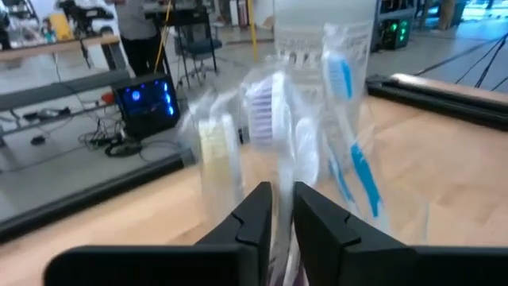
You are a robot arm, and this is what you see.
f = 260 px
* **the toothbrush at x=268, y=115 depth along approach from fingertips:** 13 mm
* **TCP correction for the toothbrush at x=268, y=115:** 5 mm to the left, 29 mm up
